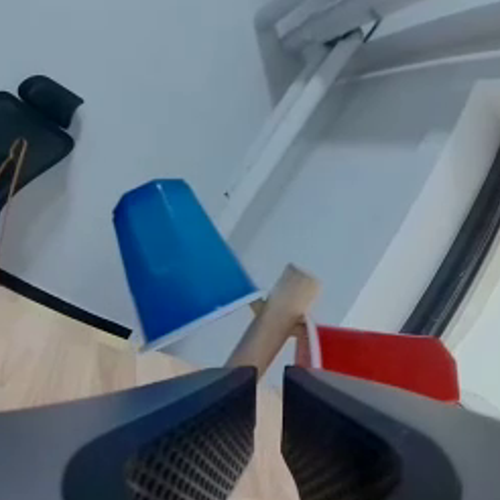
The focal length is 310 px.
The real width of the blue cup is roughly 2 inches.
The depth at the blue cup is 5 inches.
